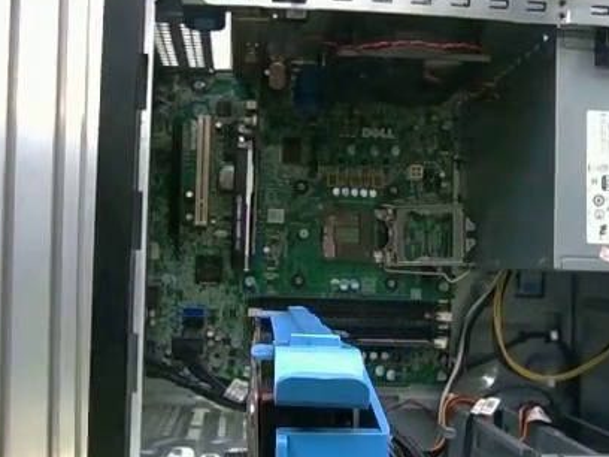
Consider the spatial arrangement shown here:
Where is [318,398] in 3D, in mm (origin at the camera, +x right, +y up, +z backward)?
(2, -31, -107)

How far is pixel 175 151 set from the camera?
0.462 metres

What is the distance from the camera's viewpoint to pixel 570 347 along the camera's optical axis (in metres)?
0.503

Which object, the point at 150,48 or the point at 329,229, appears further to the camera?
the point at 329,229

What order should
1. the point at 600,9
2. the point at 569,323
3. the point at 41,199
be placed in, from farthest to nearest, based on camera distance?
the point at 569,323 → the point at 41,199 → the point at 600,9

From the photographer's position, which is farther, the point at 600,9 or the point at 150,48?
the point at 600,9

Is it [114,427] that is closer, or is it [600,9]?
[114,427]

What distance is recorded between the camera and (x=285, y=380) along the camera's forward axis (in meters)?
0.106

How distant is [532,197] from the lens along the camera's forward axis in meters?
0.378

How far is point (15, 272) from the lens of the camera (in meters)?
0.466

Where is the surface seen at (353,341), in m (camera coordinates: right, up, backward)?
(0.037, -0.087, -0.458)

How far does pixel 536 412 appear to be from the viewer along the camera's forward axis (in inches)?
16.79

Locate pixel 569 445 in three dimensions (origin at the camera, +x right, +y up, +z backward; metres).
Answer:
(0.170, -0.140, -0.385)

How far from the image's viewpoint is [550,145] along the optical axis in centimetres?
36.1

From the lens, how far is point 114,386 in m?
0.301

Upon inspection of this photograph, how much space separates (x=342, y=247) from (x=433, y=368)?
122 mm

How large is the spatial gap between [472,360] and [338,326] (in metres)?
0.119

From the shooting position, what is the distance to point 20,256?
467 millimetres

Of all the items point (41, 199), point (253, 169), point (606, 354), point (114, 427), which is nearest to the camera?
point (114, 427)

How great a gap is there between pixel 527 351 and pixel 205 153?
31.0 centimetres

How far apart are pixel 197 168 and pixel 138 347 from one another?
0.183m

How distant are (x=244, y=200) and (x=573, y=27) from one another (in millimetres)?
223

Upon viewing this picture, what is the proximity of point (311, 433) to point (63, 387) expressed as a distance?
1.370 ft
